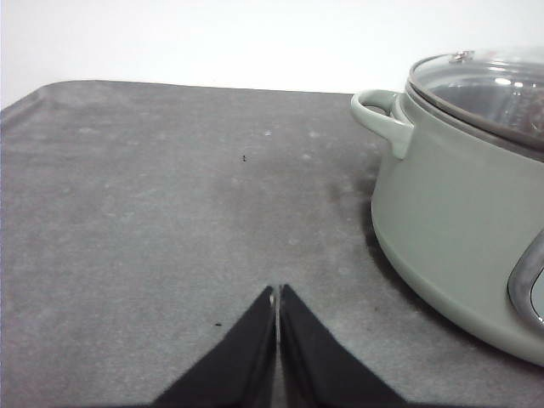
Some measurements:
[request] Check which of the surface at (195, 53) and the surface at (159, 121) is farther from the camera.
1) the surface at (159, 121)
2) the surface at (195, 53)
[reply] 2) the surface at (195, 53)
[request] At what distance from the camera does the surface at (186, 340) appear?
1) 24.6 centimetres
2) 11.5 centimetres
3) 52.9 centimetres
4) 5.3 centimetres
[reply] 1) 24.6 centimetres
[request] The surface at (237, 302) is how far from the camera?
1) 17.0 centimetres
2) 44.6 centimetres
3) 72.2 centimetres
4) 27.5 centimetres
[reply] 4) 27.5 centimetres
